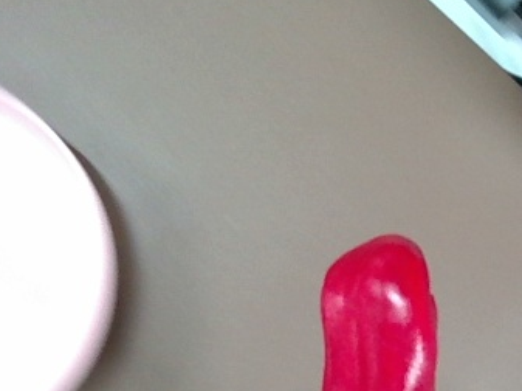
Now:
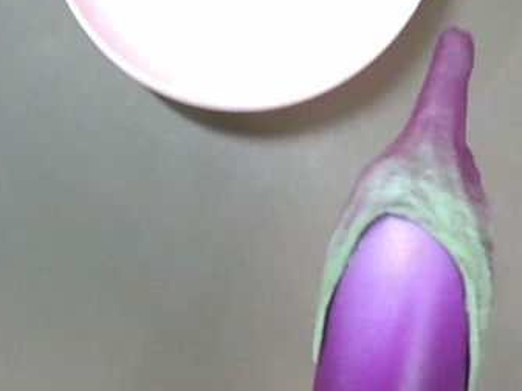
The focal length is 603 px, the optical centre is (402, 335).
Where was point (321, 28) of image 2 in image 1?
out of view
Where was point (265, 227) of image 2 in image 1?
out of view
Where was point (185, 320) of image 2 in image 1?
out of view
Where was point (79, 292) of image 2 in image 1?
out of view
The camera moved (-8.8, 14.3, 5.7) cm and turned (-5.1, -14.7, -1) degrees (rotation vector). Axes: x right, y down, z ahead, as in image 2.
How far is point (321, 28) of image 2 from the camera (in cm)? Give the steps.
Match in image 1: out of view, so can't triangulate
Depth ≈ 29.8 cm
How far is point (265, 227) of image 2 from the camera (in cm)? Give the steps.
Match in image 1: out of view, so can't triangulate
Depth ≈ 31.8 cm
